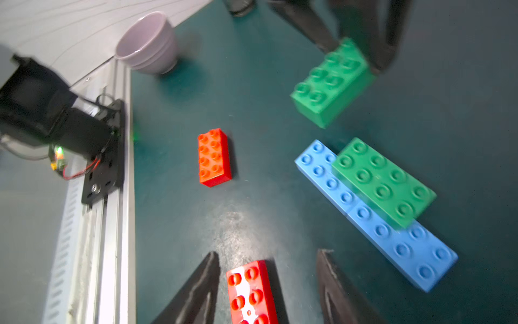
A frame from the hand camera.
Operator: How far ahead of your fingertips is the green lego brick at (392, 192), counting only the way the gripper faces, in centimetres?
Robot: 4.8 centimetres.
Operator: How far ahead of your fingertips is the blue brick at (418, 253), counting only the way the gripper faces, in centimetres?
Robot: 2.6 centimetres.
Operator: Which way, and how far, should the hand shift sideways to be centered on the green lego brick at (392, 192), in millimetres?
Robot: Right: 97 millimetres.
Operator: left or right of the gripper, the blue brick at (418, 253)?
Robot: Right.
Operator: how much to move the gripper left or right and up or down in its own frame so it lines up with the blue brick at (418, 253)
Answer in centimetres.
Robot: Right: 11.2 centimetres; down: 2.6 centimetres.
